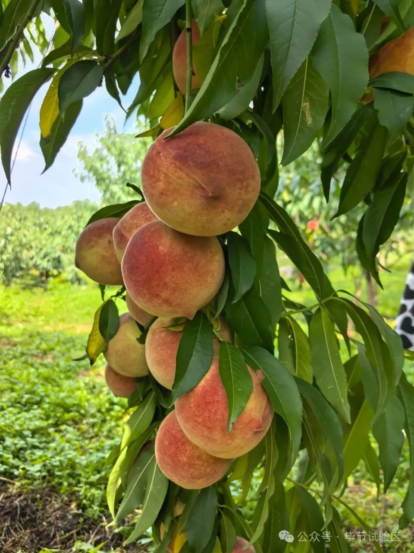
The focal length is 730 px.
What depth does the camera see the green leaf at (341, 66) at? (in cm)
45.0 centimetres or so.
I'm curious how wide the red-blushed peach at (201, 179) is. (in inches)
3.1 inches wide.
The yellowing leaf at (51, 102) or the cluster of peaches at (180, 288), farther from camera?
That's the yellowing leaf.
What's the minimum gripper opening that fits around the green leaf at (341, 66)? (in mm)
Roughly 32 millimetres.
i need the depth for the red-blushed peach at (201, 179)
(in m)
It's 0.475 metres away.
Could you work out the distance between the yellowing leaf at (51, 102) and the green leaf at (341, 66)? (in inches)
About 11.2 inches.
